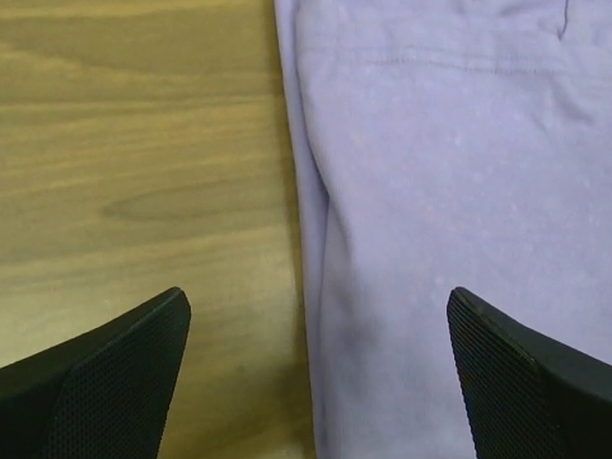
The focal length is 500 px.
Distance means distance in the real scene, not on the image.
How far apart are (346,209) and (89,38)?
0.395 feet

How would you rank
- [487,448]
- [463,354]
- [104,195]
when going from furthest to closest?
1. [104,195]
2. [463,354]
3. [487,448]

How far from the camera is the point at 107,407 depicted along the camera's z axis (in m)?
0.100

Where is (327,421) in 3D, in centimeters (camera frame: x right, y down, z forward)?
(0.8, 7.0, 18.1)

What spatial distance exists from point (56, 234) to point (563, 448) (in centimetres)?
16.9

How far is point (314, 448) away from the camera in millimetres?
186

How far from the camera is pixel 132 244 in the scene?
186 millimetres

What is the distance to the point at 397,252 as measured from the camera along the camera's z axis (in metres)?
0.199

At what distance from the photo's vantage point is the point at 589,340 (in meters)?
0.221

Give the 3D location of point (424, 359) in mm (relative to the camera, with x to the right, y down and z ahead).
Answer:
(47, 51, 193)

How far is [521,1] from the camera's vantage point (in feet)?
0.876

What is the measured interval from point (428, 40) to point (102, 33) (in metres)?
0.144

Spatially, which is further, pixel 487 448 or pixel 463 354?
pixel 463 354

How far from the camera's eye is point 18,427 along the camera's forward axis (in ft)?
0.241

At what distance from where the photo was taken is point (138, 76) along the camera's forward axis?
20.2 cm

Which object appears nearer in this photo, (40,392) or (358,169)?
(40,392)

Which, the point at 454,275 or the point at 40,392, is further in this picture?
the point at 454,275

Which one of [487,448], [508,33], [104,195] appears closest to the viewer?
[487,448]

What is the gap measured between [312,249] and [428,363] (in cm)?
6.4

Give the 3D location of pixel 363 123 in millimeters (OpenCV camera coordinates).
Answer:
(25, -45, 213)

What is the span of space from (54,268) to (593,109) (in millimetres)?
266

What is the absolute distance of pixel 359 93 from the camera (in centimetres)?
21.5

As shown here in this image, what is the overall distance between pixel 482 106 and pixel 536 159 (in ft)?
0.124
